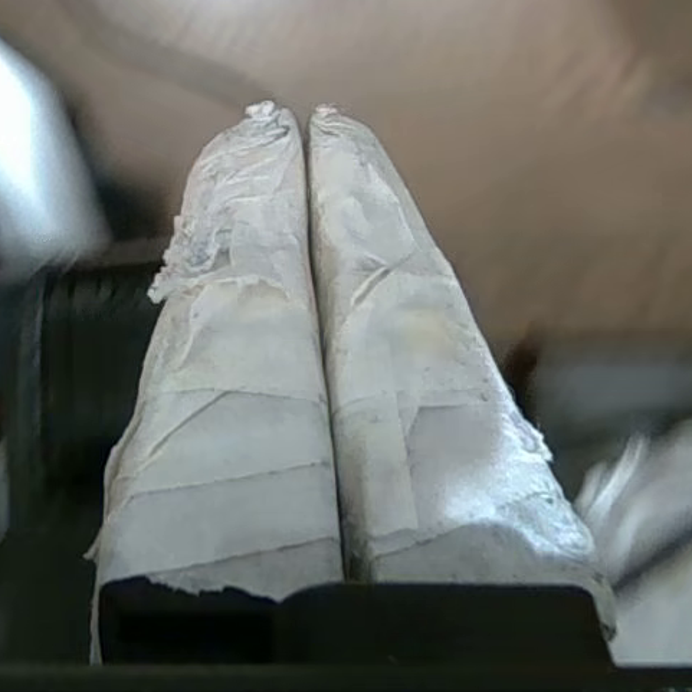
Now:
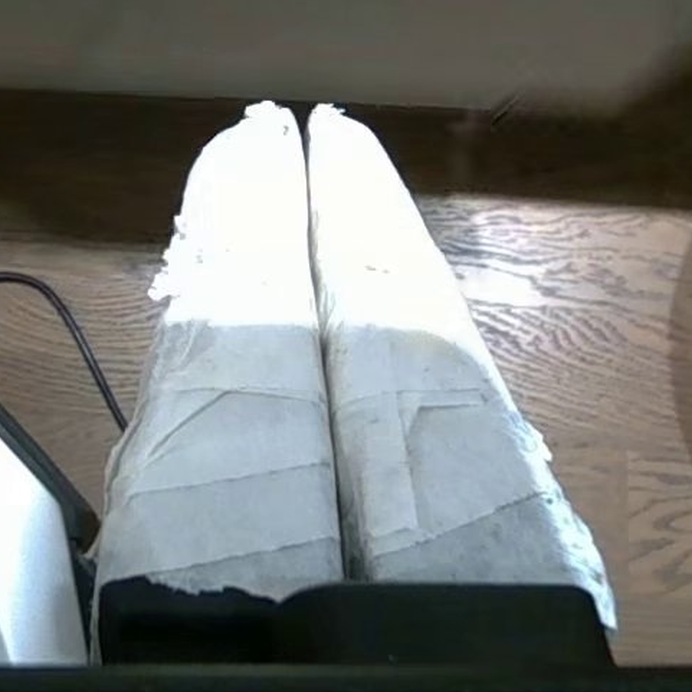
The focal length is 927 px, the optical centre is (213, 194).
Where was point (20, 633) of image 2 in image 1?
[40, 191]
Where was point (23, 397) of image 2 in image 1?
[2, 6]
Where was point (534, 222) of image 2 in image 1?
out of view
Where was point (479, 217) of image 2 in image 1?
out of view
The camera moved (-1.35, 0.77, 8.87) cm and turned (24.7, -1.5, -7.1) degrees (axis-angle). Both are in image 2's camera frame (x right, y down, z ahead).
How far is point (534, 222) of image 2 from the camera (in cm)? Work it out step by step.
Match in image 1: out of view, so can't triangulate
Estimated depth ≈ 90.0 cm
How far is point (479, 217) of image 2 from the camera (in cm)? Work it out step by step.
Match in image 1: out of view, so can't triangulate
Estimated depth ≈ 90.1 cm
